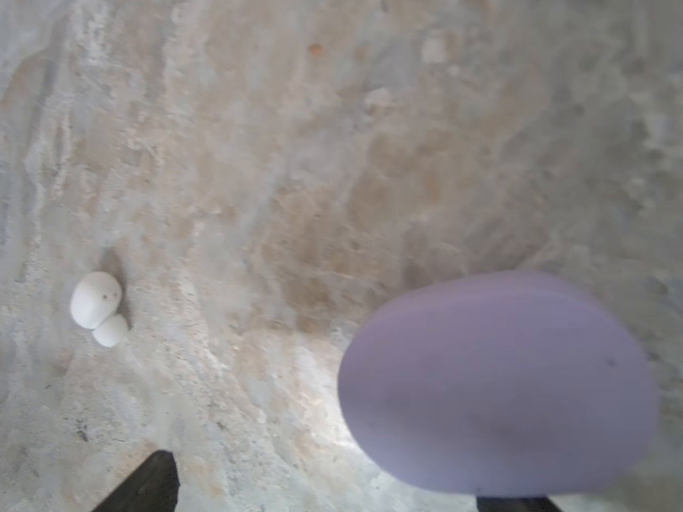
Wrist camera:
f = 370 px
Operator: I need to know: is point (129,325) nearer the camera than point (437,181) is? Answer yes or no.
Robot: no
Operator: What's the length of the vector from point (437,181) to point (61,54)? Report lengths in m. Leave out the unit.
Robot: 0.141
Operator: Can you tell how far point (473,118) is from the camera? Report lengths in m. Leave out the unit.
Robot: 0.089
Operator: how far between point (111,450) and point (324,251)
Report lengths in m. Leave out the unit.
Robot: 0.144
